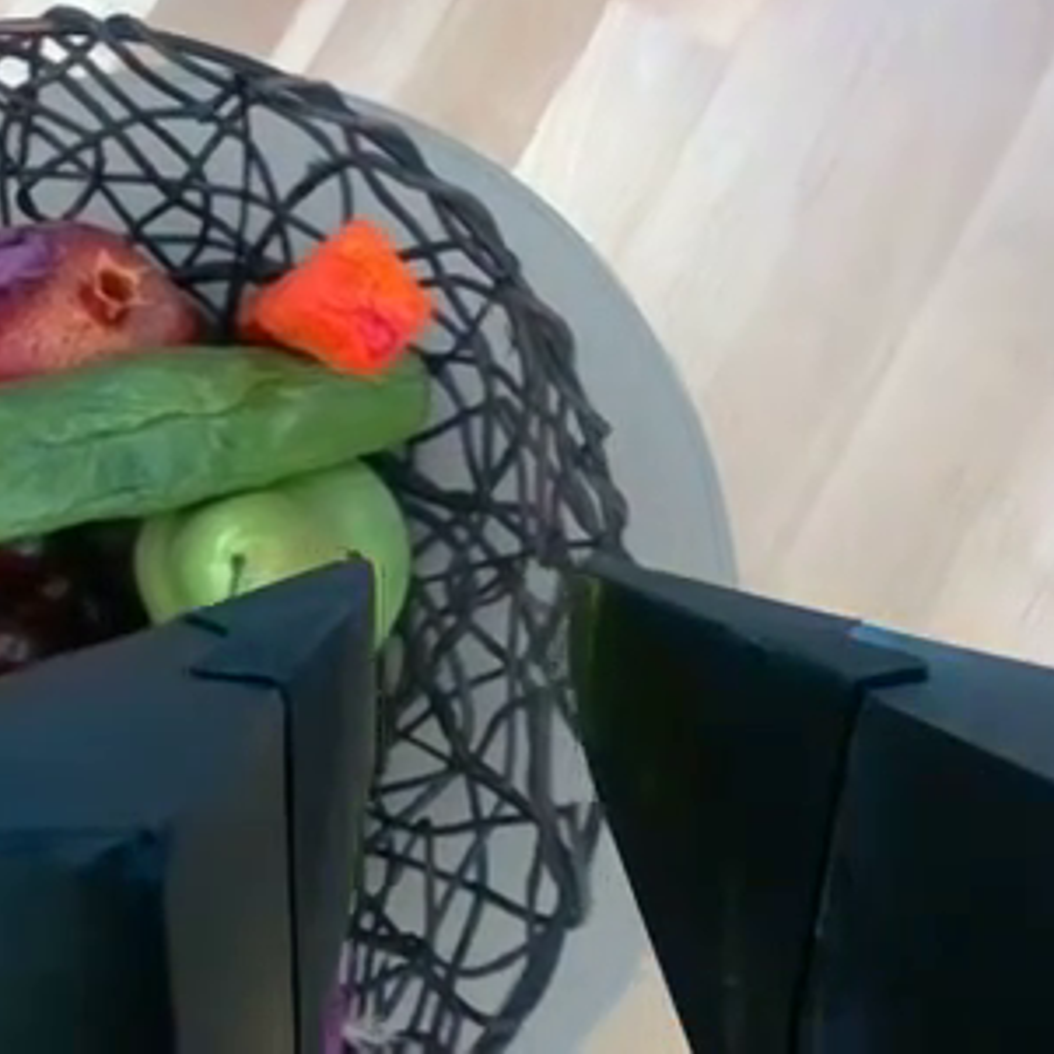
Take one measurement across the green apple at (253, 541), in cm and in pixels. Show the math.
Actual span ≈ 7.7 cm
Opposite edges: (145, 527), (412, 564)
Apparent span = √((412 - 145)² + (564 - 527)²) = 270 px
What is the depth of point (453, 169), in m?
0.389
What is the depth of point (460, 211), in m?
0.283
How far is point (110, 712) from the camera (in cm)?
6.0
